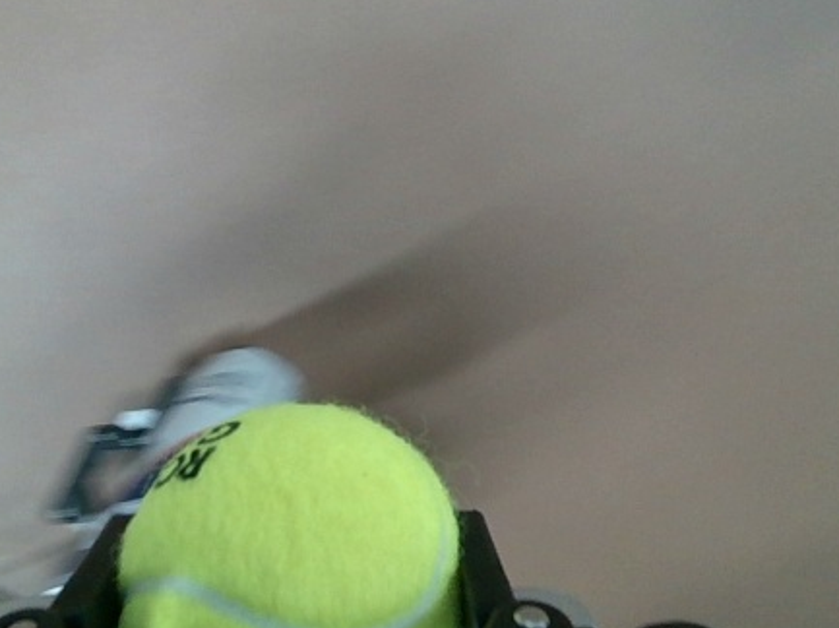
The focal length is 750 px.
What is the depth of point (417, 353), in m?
0.47
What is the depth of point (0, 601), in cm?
60.6
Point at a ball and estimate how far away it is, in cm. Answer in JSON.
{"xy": [287, 566], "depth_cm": 12.9}
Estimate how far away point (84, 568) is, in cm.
13.1
